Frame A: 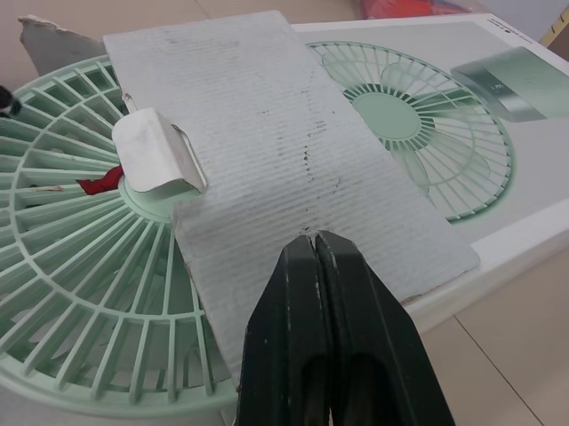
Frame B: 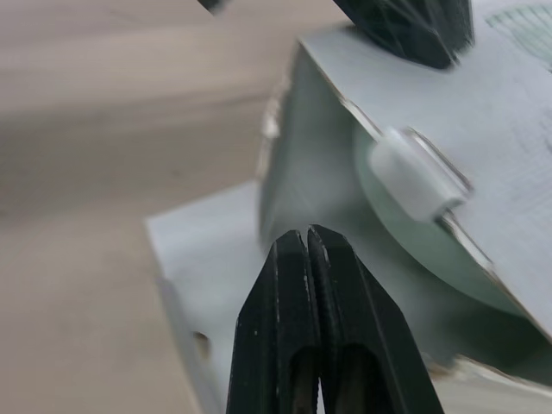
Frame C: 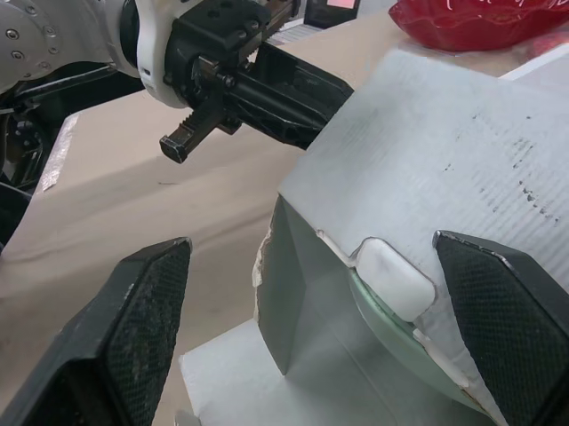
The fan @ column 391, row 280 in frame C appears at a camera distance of 10.2 cm.
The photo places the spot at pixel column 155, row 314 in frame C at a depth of 7.2 cm.
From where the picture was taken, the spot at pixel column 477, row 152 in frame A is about 14.2 cm away.
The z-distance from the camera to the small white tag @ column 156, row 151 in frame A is 10.4 cm.
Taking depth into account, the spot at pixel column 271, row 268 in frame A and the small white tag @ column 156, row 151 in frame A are 4.9 cm apart.
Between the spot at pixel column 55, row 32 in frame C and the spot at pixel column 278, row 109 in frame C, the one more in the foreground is the spot at pixel column 278, row 109 in frame C.
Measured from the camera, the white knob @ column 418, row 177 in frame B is 9.8 cm away.
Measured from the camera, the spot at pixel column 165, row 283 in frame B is 16.6 cm away.
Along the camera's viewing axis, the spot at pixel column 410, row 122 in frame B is 11.1 cm out.
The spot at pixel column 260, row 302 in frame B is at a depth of 6.7 cm.
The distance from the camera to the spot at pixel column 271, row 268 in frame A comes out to 9.9 cm.
